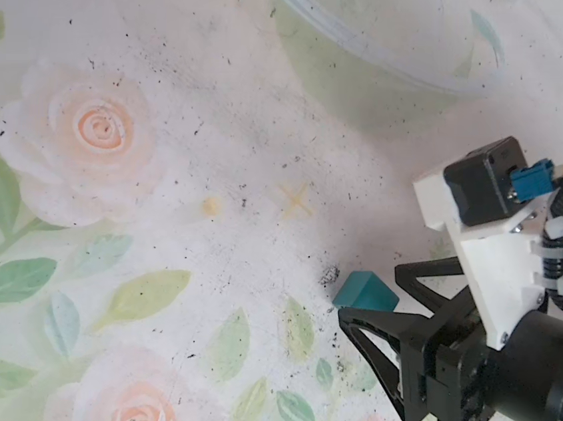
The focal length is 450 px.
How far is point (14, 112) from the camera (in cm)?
26.8
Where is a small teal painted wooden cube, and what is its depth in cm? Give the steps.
Position in the image: (363, 294)
Edge pixels: (340, 289), (394, 292)
Apparent size = sqrt((394 - 340)**2 + (292 - 289)**2) = 54 px
Real size ~ 3.9 cm
Depth = focal length * real size / apparent size = 450 * 3.9 / 54 = 32.5 cm
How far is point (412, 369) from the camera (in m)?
0.244
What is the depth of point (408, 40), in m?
0.384
